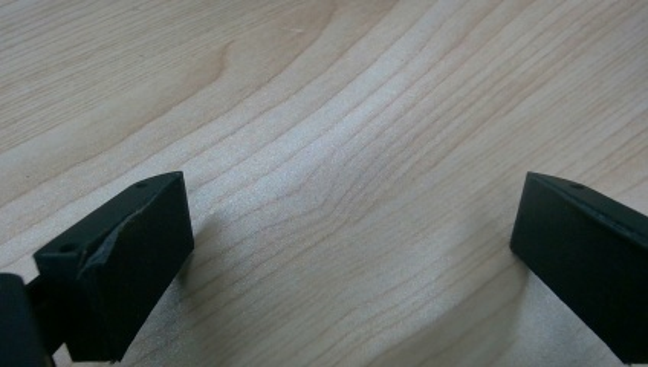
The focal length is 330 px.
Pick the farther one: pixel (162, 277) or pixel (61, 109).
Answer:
pixel (61, 109)
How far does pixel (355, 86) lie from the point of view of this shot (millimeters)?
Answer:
About 150 millimeters.
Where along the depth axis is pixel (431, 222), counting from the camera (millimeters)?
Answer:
I'd say 126 millimeters.
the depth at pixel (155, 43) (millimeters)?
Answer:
157 millimeters from the camera.
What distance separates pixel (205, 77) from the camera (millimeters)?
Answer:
150 millimeters from the camera.
